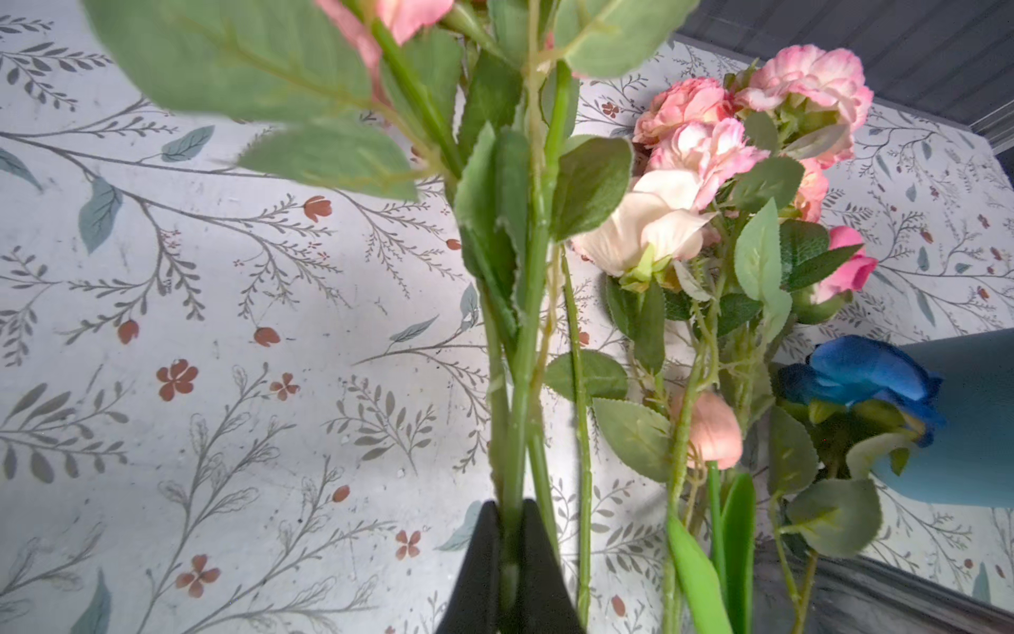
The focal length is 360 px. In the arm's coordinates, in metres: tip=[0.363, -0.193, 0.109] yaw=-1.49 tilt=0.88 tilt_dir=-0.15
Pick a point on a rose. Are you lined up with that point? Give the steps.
Rose: pixel (695, 100)
Going straight down, the gripper lands at: (458, 494)
Offset right in the image: about 0.137 m
Offset up in the image: about 0.224 m
Image right, in the arm's axes = (cos(yaw), sin(yaw)) = (cos(-1.49), sin(-1.49)) = (0.081, -0.997)
Image up, in the arm's axes = (-sin(yaw), cos(yaw)) = (0.997, 0.081)
Move = offset right * image right + offset up * image up = 0.137 * (0.081, -0.997) + 0.224 * (0.997, 0.081) = (0.234, -0.118) m
Target = tip + move = (0.363, -0.193) + (0.234, -0.118) = (0.597, -0.311) m
Length of the move = sqrt(0.234^2 + (-0.118)^2) = 0.262 m
Lined up (within 0.02 m)? 0.262 >= 0.02, so no
